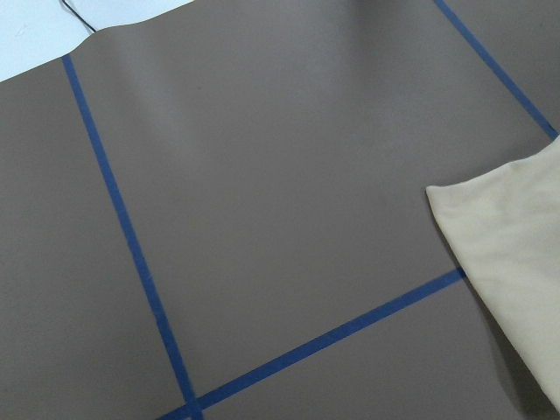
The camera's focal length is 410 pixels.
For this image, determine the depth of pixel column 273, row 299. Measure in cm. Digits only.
34.9
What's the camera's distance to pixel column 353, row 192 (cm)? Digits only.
37.7
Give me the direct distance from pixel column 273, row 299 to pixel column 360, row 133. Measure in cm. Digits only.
18.0
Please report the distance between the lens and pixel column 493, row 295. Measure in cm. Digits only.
33.5
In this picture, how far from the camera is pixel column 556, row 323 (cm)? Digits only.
32.0
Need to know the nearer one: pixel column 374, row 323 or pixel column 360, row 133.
pixel column 374, row 323
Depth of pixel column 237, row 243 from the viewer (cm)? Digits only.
36.9
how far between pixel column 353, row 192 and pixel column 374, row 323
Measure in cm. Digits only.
11.8
